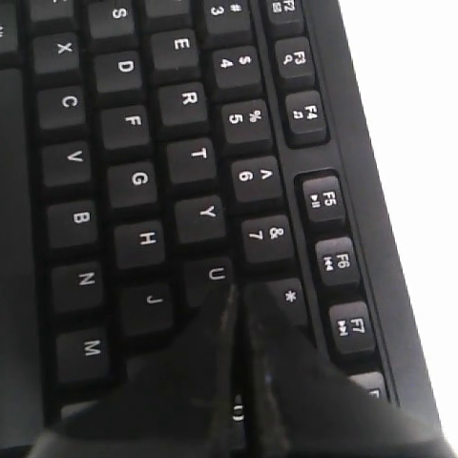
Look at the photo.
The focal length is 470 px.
the keyboard at (119, 144) lateral position vs fingertips (millimetres) = left by 37
the keyboard at (119, 144) ahead of fingertips along the gripper's pointing direction (millimetres) = 44
Vertical direction from the tool axis to the keyboard at (119, 144) in wrist view = up
